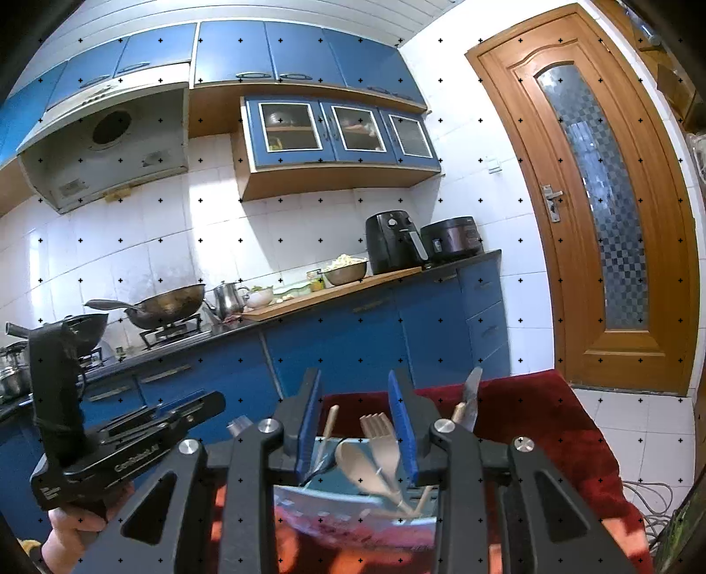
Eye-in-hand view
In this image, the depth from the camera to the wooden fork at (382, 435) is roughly 8.1 inches.
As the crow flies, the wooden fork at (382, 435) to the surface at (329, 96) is 55.4 inches.
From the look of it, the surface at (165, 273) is 37.8 inches from the camera.
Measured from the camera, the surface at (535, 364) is 49.3 inches away.
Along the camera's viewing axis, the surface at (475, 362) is 46.8 inches out.
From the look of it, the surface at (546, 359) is 46.8 inches from the camera.
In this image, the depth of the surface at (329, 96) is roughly 40.6 inches.
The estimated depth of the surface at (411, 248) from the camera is 46.8 inches.
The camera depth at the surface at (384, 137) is 46.8 inches.
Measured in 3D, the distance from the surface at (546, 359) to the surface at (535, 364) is 3.2 inches.
